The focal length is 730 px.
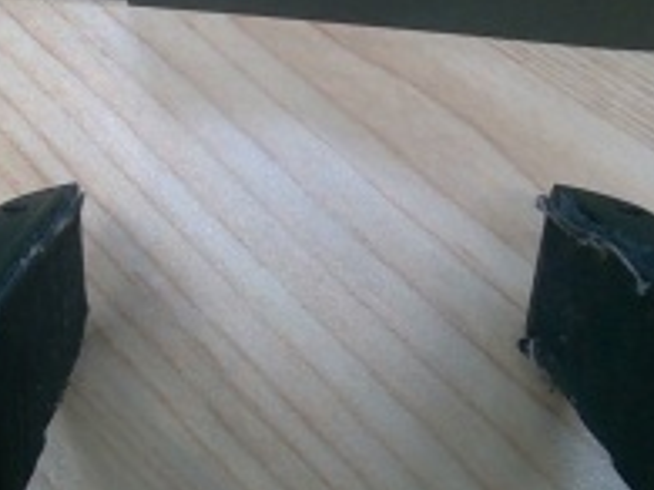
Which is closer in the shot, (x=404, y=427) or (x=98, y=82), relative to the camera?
(x=404, y=427)

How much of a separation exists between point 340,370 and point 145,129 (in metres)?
0.052

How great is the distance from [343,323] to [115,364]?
0.110 feet

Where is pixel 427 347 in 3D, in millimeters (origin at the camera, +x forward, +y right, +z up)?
(108, 14, -15)

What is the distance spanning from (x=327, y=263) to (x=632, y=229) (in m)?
0.046

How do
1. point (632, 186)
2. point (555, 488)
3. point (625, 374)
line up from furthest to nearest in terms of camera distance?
point (632, 186) > point (555, 488) > point (625, 374)

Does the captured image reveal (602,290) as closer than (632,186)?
Yes

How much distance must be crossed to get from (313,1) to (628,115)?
0.058 meters

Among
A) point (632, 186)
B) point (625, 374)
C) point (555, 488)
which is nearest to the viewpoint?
point (625, 374)

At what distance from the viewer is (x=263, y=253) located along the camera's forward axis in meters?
0.112

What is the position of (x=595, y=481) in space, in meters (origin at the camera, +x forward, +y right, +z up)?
(0.102, 0.035, -0.031)

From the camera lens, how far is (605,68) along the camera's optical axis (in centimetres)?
13.5

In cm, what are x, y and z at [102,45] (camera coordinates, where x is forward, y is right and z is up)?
(12.8, -4.1, 3.7)

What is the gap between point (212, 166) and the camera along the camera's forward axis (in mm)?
118

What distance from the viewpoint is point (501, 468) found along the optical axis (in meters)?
0.102

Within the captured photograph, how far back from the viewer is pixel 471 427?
10.4 centimetres

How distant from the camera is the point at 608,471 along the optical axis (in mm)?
103

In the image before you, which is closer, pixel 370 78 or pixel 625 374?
pixel 625 374

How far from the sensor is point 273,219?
0.377 ft

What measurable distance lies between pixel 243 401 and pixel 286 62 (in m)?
0.061

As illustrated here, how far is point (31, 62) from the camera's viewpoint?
0.410ft

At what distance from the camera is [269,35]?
13.2cm
